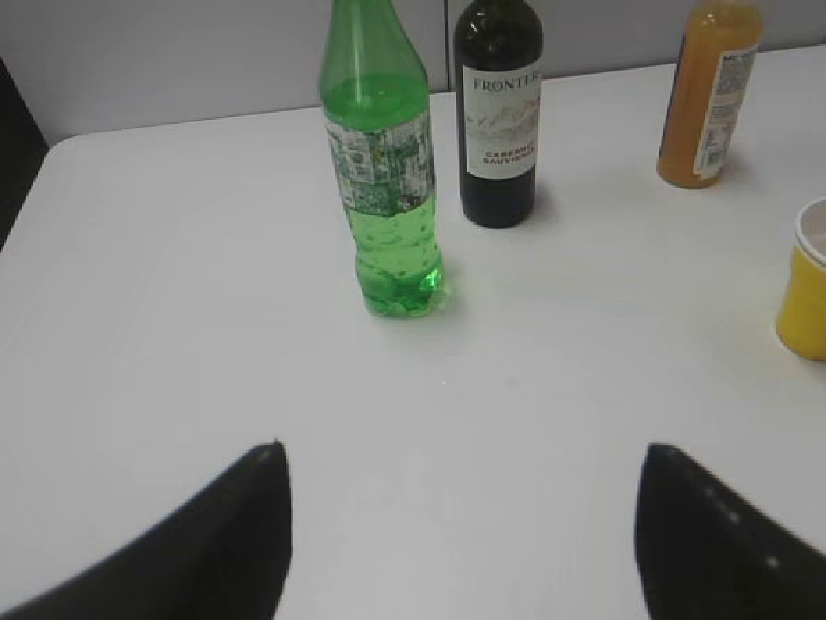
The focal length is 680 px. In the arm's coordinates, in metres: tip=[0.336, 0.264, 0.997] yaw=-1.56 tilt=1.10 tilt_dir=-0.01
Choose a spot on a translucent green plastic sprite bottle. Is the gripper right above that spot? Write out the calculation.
Translucent green plastic sprite bottle: at (378, 167)
Going straight down, the gripper lands: below the picture
Offset right in the picture ≈ -0.040 m
Offset up in the picture ≈ 0.268 m
Picture right, in the arm's axes = (cos(yaw), sin(yaw)) = (cos(-1.56), sin(-1.56)) = (0.011, -1.000)
Picture up, in the arm's axes = (-sin(yaw), cos(yaw)) = (1.000, 0.011)
Move = offset right * picture right + offset up * picture up = -0.040 * (0.011, -1.000) + 0.268 * (1.000, 0.011) = (0.268, 0.043) m
Goal = tip + move = (0.336, 0.264) + (0.268, 0.043) = (0.604, 0.307) m
Distance to move = sqrt(0.268^2 + 0.043^2) = 0.271 m
Lined up (within 0.02 m)? 0.271 >= 0.02, so no
